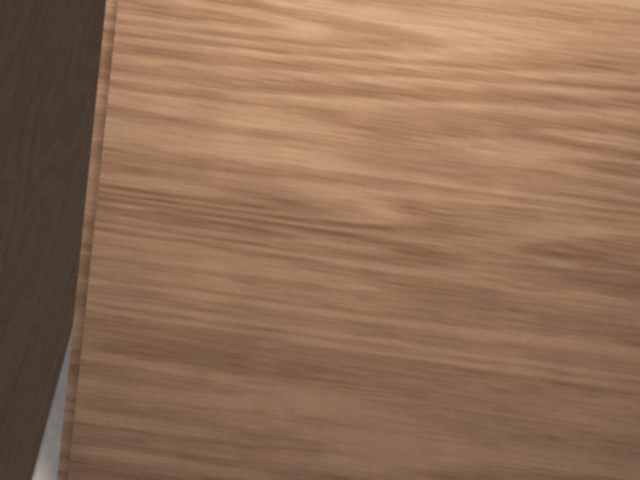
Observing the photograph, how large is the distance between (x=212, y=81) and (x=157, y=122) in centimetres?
4.6

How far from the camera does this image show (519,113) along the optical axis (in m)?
1.739

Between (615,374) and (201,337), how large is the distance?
273 mm

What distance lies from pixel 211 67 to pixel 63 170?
2.019m

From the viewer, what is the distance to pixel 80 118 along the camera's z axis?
152.43 inches

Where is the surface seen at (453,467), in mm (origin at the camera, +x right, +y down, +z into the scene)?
(90, 153, 1873)

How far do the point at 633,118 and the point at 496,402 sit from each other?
0.227 metres

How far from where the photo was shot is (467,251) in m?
1.790

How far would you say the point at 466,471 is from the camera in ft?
6.148

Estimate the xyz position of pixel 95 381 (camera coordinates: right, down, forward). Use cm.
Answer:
(-15.0, 9.4, 185.7)

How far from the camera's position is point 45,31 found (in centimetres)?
409.1

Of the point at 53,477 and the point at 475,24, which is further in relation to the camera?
the point at 53,477

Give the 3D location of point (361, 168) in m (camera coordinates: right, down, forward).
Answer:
(0.026, -0.045, 1.766)

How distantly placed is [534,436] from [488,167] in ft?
0.672

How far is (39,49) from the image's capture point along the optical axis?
13.249 ft

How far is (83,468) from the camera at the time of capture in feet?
6.210

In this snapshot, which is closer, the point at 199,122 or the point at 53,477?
the point at 199,122

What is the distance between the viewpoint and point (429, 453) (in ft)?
6.130

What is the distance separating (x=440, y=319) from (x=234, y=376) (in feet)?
0.473

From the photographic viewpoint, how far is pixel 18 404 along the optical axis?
10.637 ft
